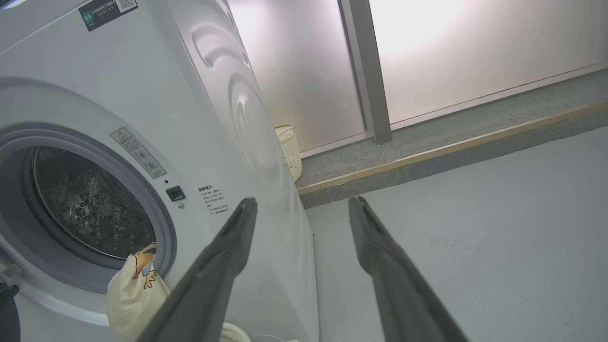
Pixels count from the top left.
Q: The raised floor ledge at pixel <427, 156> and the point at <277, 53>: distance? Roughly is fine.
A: Just about 0.89 m.
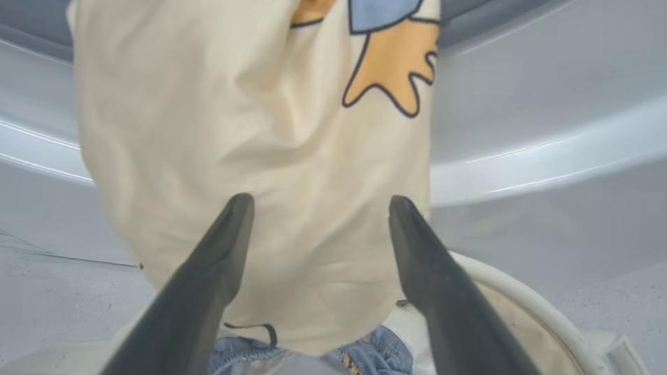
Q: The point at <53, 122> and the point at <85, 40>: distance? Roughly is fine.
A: Just about 0.10 m.
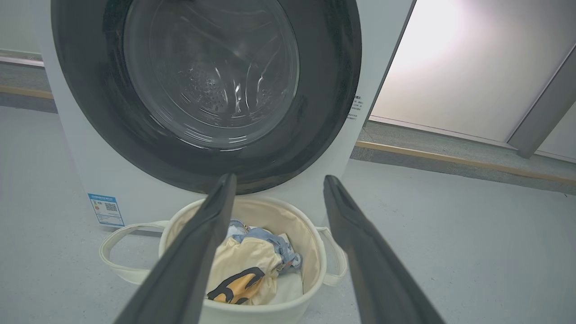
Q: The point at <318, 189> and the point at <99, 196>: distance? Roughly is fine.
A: Just about 0.53 m.
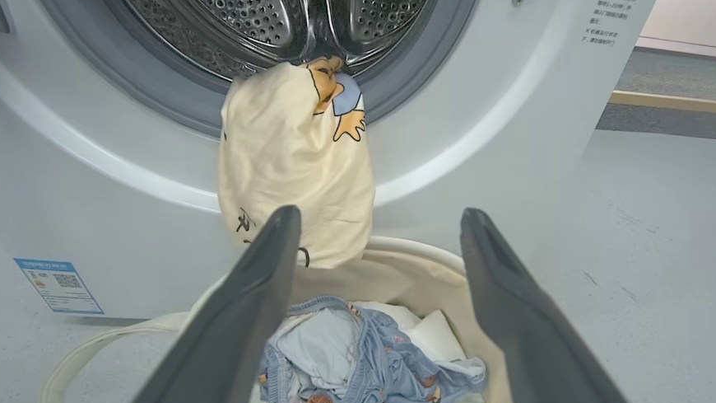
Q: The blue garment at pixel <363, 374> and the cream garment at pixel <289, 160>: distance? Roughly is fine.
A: Just about 0.19 m.
